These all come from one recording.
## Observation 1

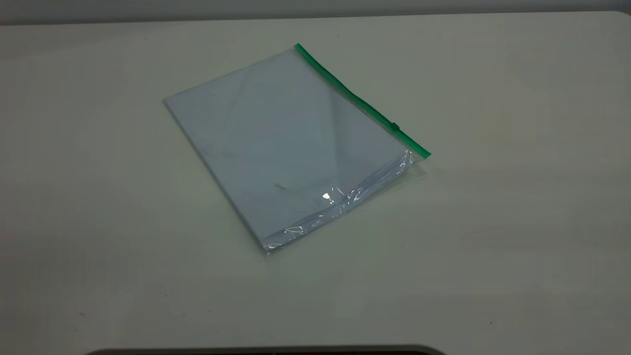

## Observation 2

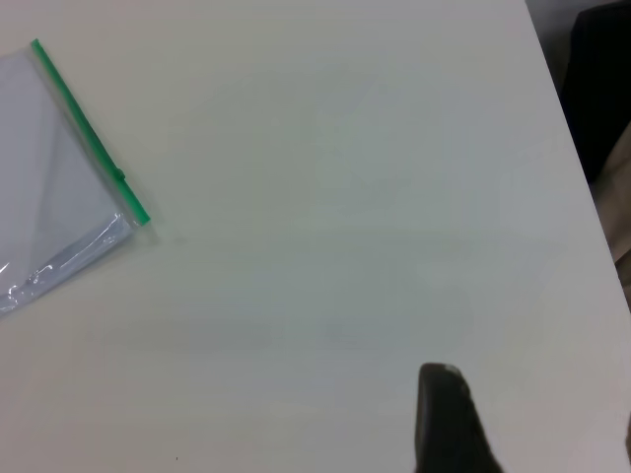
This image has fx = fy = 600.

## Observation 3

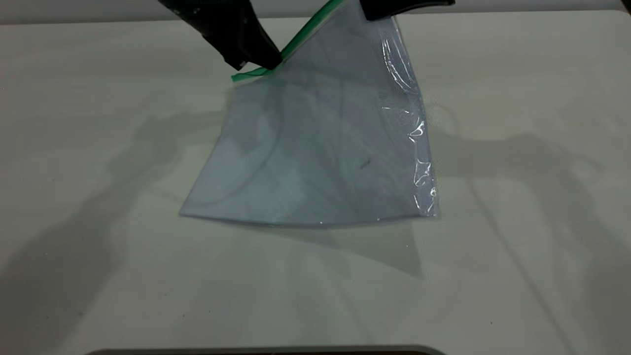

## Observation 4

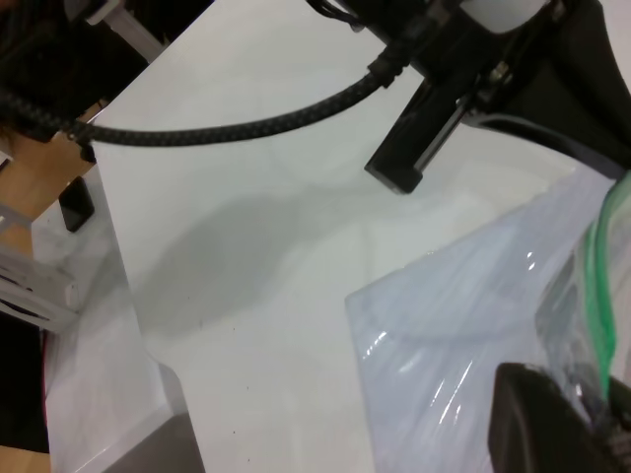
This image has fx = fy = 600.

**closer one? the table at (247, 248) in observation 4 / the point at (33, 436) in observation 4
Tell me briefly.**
The table at (247, 248) in observation 4 is closest.

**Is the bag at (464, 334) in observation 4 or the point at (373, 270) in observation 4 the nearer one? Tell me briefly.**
The bag at (464, 334) in observation 4 is closer.

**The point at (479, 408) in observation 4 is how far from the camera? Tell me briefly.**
Depth: 13.4 inches.

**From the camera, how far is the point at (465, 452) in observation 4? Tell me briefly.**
Depth: 13.1 inches.

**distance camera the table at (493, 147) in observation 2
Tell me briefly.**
Its depth is about 23.4 inches.

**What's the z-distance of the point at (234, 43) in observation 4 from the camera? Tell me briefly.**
Around 26.1 inches.

